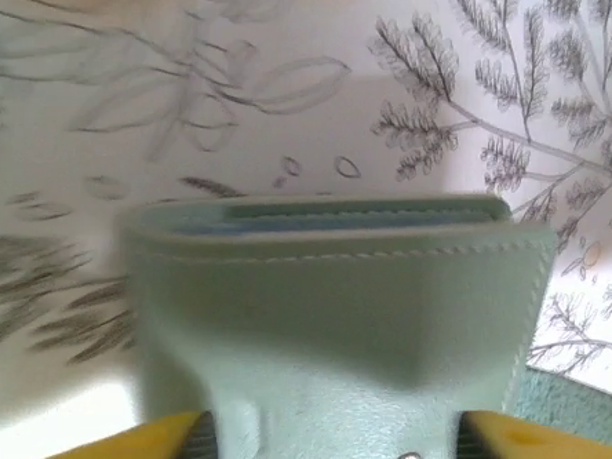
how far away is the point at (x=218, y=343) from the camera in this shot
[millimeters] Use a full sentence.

By my estimate, the point at (x=218, y=343) is 85 mm from the camera.

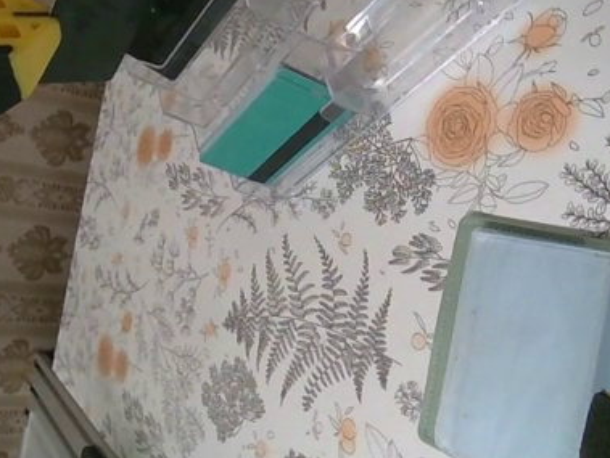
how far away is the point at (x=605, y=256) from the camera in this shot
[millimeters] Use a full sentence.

By my estimate, the point at (x=605, y=256) is 235 mm from the camera.

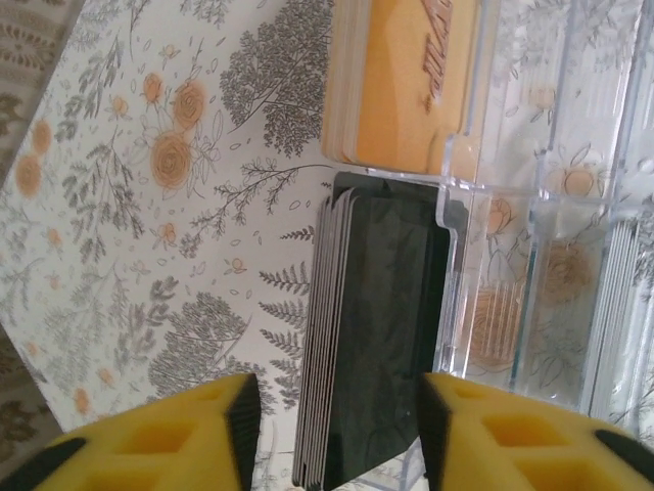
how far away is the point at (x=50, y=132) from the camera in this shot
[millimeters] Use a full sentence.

By my estimate, the point at (x=50, y=132) is 347 mm from the camera.

